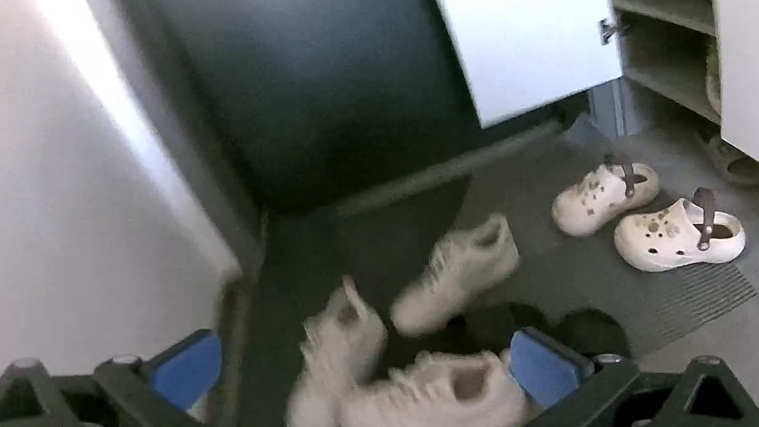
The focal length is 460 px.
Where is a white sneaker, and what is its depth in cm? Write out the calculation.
Location: (473, 260)
Endpoints: (393, 320), (510, 230)
Size in the image = sqrt((510 - 393)^2 + (320 - 230)^2) = 148 px
Real size ≈ 27.1 cm
Distance = focal length * real size / size in the image = 460 * 27.1 / 148 = 84.2 cm
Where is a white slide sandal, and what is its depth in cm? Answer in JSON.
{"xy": [688, 233], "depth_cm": 63.9}
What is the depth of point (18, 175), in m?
0.538
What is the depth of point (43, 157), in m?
0.610
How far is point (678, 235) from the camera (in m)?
0.650
